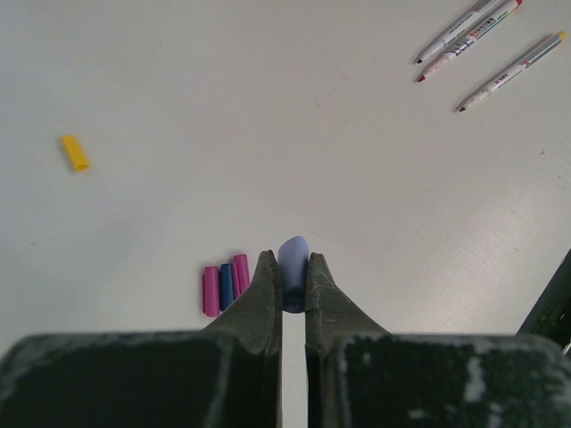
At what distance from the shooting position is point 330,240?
0.33 m

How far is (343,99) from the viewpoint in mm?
349

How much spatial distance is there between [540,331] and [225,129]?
1.089 ft

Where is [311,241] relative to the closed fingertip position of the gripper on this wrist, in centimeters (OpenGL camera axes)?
(1.8, -0.5, -18.1)

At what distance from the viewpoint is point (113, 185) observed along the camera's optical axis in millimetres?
335

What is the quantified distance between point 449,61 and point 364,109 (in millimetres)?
97

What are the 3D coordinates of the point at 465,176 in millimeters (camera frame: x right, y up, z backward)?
(163, 34, -341)

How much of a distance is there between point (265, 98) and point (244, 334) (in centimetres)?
30.2

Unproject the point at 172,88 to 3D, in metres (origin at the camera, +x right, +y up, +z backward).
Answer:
(-0.101, 0.113, -0.349)

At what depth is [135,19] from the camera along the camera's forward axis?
35.8cm

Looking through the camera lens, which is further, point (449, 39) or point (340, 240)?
point (449, 39)

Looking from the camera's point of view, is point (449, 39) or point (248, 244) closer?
point (248, 244)

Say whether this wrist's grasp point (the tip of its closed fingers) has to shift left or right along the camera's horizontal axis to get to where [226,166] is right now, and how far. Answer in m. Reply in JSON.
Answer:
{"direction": "left", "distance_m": 0.057}

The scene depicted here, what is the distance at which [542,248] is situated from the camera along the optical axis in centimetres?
33.2

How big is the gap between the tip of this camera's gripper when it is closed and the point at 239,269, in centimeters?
17.7

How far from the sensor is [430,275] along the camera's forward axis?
32.7 centimetres

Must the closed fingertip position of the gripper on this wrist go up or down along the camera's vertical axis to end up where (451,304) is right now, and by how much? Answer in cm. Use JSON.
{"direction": "down", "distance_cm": 6.0}

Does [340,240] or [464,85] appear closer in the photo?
[340,240]

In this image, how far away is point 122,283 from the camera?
323 millimetres

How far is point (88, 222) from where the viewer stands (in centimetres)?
33.0

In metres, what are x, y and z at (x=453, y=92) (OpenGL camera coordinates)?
(0.158, 0.114, -0.352)

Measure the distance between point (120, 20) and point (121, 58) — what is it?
0.125 ft

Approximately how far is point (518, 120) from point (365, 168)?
0.508 ft

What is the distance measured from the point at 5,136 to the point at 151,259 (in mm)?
167

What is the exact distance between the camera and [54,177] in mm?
336
